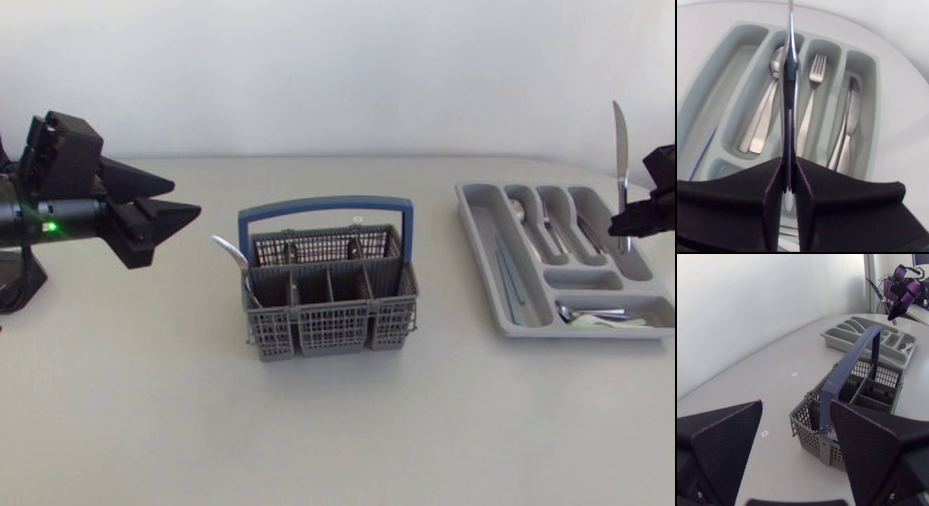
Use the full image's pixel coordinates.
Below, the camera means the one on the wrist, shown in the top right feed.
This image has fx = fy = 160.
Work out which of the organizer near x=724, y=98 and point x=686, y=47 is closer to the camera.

organizer near x=724, y=98

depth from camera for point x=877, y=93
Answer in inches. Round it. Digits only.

9

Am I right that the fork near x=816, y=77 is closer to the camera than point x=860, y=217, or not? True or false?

false

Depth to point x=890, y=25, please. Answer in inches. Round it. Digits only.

15

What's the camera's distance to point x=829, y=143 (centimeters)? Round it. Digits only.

22

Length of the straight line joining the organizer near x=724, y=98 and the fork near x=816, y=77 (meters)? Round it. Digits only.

0.16

